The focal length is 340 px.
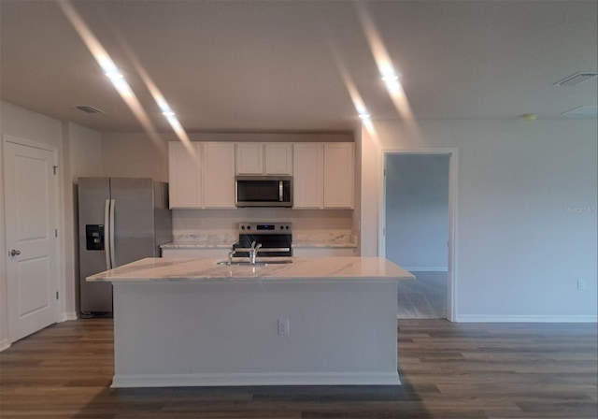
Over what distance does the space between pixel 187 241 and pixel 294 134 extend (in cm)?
212

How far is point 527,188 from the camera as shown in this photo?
12.8 feet

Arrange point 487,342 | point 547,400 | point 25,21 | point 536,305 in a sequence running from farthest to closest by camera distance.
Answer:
point 536,305 > point 487,342 > point 547,400 > point 25,21

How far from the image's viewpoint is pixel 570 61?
7.49 feet

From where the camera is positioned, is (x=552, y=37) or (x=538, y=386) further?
(x=538, y=386)

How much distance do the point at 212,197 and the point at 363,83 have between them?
2.57m

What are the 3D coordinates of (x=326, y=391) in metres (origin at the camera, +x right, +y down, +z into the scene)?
(0.20, 1.31, 2.44)

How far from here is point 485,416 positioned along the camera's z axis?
218 cm

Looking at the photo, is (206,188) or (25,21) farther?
(206,188)

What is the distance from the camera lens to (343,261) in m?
2.89

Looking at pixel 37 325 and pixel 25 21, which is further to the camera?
pixel 37 325

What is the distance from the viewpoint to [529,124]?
3883mm

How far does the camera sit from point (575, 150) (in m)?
3.88

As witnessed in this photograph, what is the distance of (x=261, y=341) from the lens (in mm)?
2553

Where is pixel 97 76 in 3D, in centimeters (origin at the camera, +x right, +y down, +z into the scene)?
(-152, -100, 255)

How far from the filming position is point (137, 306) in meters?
2.52

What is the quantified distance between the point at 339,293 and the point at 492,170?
8.50 ft

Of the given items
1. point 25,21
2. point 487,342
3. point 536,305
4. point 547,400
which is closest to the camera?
point 25,21

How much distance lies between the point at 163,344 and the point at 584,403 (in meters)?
2.99

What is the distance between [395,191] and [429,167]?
0.84 m

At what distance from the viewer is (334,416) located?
7.11ft

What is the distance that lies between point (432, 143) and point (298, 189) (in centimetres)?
172

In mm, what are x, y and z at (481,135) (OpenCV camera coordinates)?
(2102, -855, 3900)
